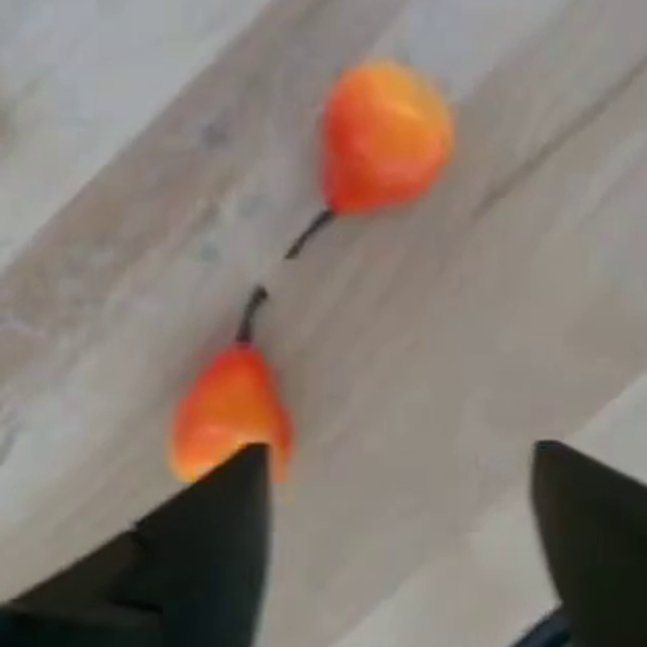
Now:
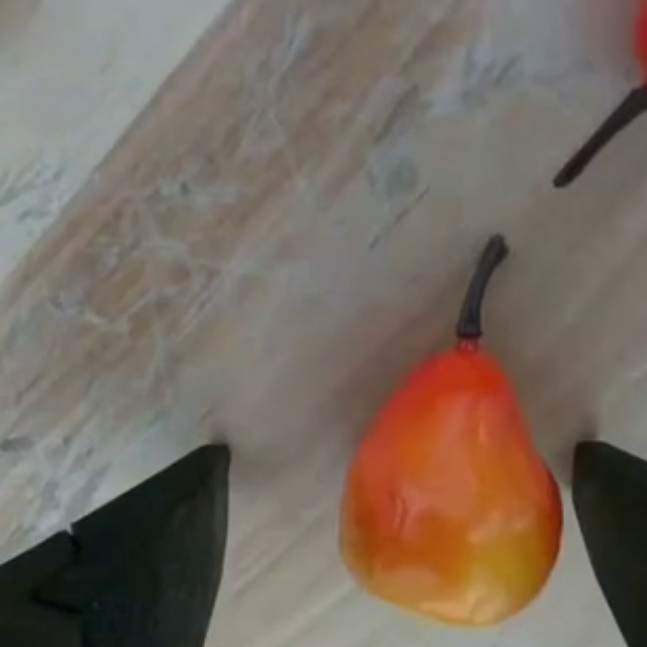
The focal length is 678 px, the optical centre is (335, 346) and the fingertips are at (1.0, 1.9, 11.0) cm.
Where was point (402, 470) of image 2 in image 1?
[205, 414]
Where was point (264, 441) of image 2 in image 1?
[127, 406]
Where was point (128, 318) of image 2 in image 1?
[45, 327]
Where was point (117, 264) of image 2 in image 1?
[41, 293]
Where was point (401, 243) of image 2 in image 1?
[209, 287]
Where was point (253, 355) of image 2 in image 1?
[122, 351]
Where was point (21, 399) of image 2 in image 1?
out of view
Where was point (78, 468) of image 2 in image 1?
[2, 428]
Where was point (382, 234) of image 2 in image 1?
[199, 282]
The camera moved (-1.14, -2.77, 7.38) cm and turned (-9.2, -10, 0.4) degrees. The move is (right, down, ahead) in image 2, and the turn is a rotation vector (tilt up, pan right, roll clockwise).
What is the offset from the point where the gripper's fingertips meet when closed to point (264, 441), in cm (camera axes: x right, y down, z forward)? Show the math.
Same point in image 1: (127, 406)
Lens distortion: small
Corrected for the turn = (127, 406) rotated by (9.2, 10, -0.4) degrees = (252, 297)
Disparity in y = 297 - 441 = -144 px
Pixels from centre = 297 - 346 = -49 px
Depth = (focal length * move down - pixels from centre * move ahead) / disparity = (678 * (-2.77) - (-49) * 7.38) / (-144) = (-1878.06 - (-361.62)) / (-144) = -1516.44 / (-144) = 10.5 cm
Right of the camera = (x - centre x) * depth / focal length = (264 - 335) * 10.5 / 678 = -1.1 cm
Down from the camera = (y - centre y) * depth / focal length = (441 - 346) * 10.5 / 678 = 1.5 cm
From the fingertips = (right, down, depth) - fingertips = (-1.1, 1.5, 10.5) - (1.0, 1.9, 11.0) = (-2.1, -0.4, -0.5) cm
Between the fingers? maybe
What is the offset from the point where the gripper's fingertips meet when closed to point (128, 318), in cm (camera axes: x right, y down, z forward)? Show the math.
Same point in image 1: (45, 327)
Lens distortion: small
Corrected for the turn = (45, 327) rotated by (9.2, 10, -0.4) degrees = (173, 222)
Disparity in y = 222 - 318 = -96 px
Pixels from centre = 222 - 346 = -124 px
Depth = (focal length * move down - pixels from centre * move ahead) / disparity = (678 * (-2.77) - (-124) * 7.38) / (-96) = (-1878.06 - (-915.12)) / (-96) = -962.94 / (-96) = 10.0 cm
Right of the camera = (x - centre x) * depth / focal length = (128 - 335) * 10.0 / 678 = -3.1 cm
Down from the camera = (y - centre y) * depth / focal length = (318 - 346) * 10.0 / 678 = -0.4 cm
From the fingertips = (right, down, depth) - fingertips = (-3.1, -0.4, 10.0) - (1.0, 1.9, 11.0) = (-4.1, -2.3, -1.0) cm
Between the fingers? no
